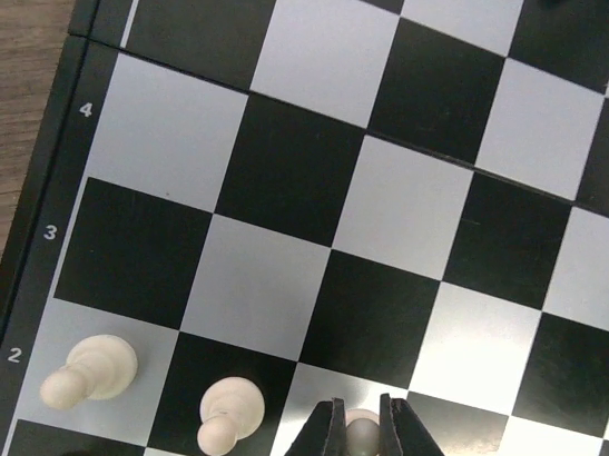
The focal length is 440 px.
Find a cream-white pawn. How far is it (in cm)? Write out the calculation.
Position in the image: (102, 363)
Edge pixels: (43, 382), (136, 358)
Size in the image = sqrt((136 - 43)^2 + (382 - 358)^2) = 96 px
Real size ≈ 2.2 cm
Distance from the camera = focal length * real size / size in the image = 440 * 2.2 / 96 = 10.1 cm
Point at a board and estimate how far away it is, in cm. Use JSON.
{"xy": [431, 201], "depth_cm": 11.9}
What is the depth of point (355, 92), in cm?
11.5
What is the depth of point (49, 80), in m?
0.119
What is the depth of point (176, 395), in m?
0.112
